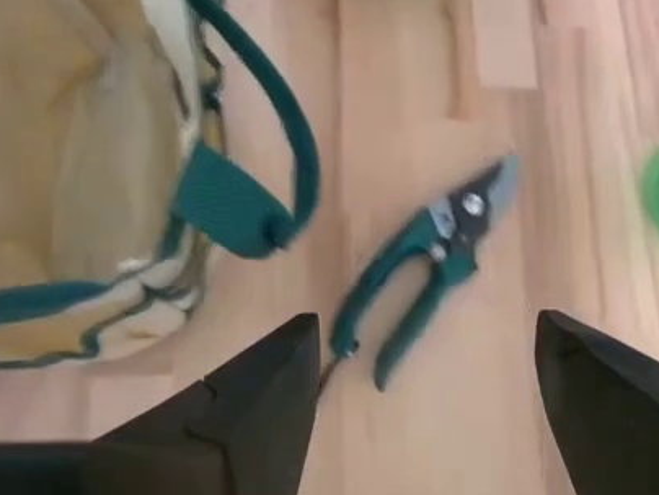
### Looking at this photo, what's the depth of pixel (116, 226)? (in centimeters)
approximately 31.4 centimeters

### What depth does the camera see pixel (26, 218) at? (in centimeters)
approximately 29.5 centimeters

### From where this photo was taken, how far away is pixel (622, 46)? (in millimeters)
approximately 360 millimeters

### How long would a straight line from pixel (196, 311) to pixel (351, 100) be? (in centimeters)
approximately 16.0 centimeters

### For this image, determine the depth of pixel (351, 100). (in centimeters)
approximately 33.9 centimeters

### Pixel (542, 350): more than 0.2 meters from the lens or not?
nope

